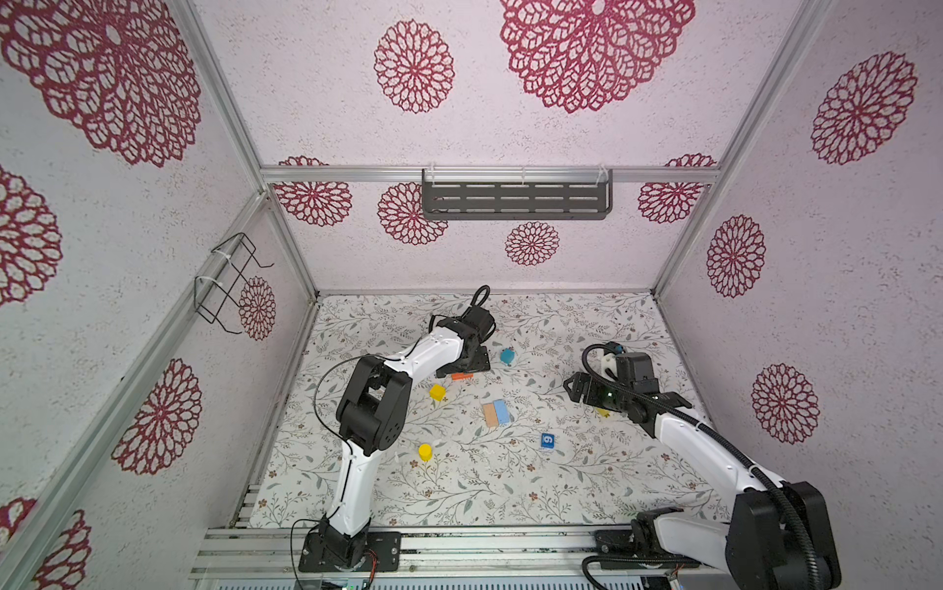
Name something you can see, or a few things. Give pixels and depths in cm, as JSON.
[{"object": "yellow wooden cylinder", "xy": [425, 452], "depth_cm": 86.8}]
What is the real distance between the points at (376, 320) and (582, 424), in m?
0.685
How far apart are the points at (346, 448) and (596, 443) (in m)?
0.616
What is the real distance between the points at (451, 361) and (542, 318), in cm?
53.4
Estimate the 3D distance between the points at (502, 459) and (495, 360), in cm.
29.0
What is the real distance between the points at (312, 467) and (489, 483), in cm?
42.2
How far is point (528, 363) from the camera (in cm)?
106.5
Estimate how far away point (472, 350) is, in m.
0.759
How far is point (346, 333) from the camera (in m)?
1.135
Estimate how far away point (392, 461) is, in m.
0.879
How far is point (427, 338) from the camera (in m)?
0.674
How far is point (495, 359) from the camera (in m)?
1.070
